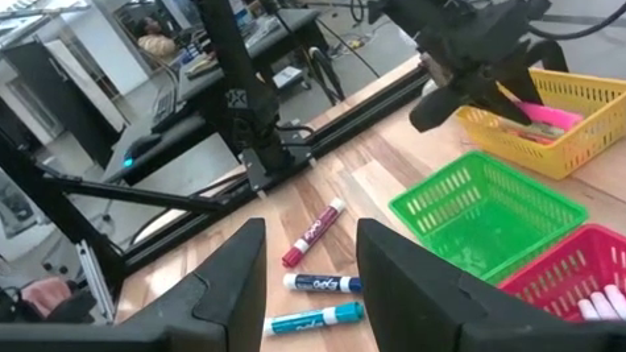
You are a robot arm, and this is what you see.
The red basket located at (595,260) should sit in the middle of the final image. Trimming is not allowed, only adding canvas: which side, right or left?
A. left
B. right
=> B
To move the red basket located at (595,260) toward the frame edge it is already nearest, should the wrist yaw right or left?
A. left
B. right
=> A
